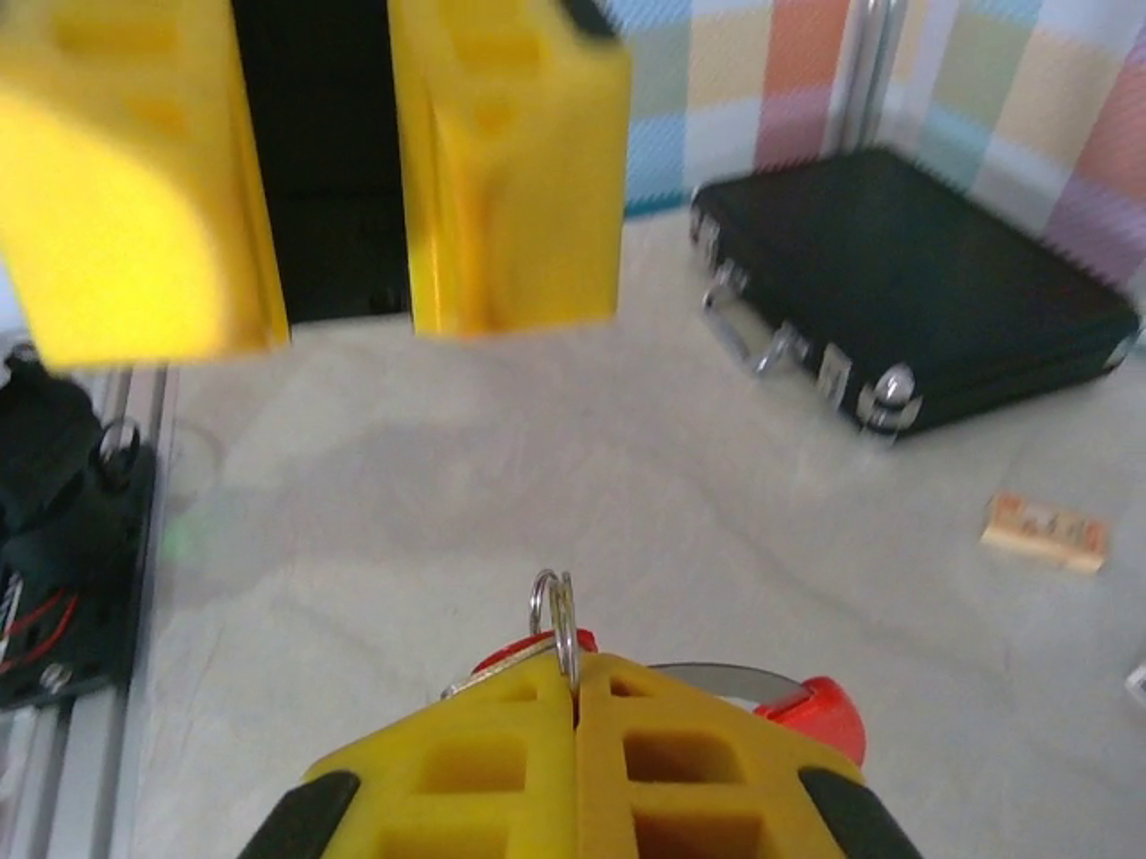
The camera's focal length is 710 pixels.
Which sits in front relative to the camera, the small tan block or the pale table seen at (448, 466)?
the small tan block
Before the grasp: does the small tan block fit within a 2 centimetres grip aperture? Write 1 for yes and 0 for no.
0
The black case seen at (914, 314) is how far from the small tan block seen at (1044, 528)?
~15.8 centimetres
